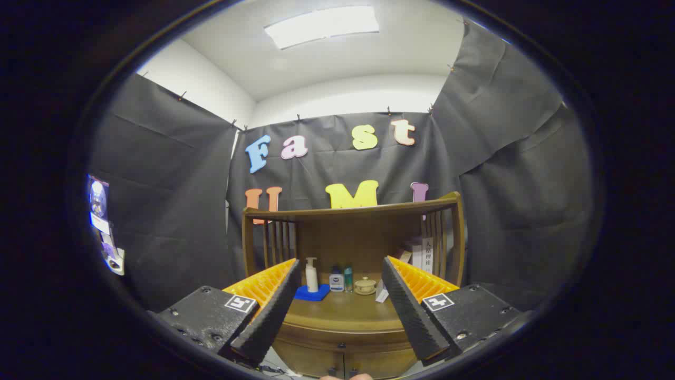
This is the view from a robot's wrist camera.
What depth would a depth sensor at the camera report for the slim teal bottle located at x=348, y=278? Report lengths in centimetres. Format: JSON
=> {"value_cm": 62.6}
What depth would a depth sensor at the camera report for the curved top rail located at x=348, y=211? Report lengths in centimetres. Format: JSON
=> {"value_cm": 39.4}
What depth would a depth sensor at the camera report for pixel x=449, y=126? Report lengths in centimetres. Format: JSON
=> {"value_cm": 101.8}
